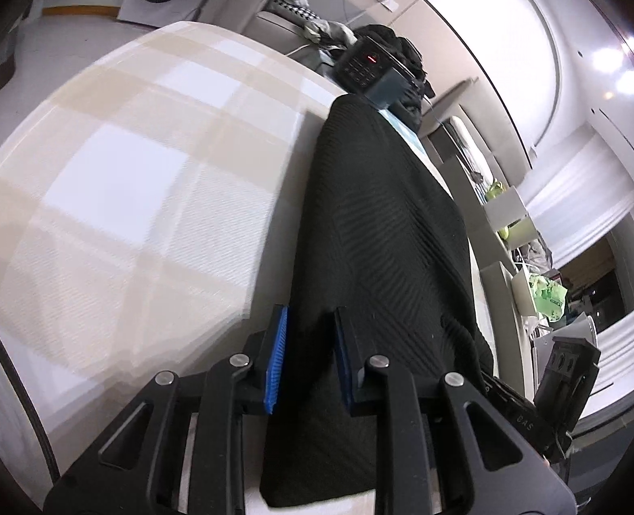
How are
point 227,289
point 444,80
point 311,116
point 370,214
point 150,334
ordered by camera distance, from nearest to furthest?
point 150,334 → point 227,289 → point 370,214 → point 311,116 → point 444,80

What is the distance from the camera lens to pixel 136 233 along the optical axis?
0.107 metres

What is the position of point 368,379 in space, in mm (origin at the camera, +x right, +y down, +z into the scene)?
(17, 39, 72)

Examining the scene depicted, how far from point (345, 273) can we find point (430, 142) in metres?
2.887

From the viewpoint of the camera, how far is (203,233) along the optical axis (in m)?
0.134

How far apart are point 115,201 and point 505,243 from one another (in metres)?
1.026

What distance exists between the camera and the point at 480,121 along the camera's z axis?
232.8 cm

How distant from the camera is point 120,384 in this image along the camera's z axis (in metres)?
0.074

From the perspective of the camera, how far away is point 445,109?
225.9cm

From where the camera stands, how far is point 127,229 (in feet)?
0.343

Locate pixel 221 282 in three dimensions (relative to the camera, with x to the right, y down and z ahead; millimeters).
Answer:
(-52, 14, 129)

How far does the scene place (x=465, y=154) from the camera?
6.872 feet

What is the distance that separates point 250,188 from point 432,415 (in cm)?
17.0

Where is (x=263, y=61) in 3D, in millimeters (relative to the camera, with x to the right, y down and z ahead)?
(-79, -295, 282)

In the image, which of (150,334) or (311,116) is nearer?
(150,334)

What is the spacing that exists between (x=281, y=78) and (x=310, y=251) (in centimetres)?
29.2

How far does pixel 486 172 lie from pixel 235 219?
3.023 m

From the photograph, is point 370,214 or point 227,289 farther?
point 370,214

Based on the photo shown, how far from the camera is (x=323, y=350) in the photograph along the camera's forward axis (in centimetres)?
11.2

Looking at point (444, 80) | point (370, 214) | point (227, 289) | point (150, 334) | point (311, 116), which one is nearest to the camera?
point (150, 334)

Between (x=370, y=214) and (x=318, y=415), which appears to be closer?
(x=318, y=415)

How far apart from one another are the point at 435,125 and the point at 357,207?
2936 millimetres

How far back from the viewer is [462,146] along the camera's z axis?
83.15 inches
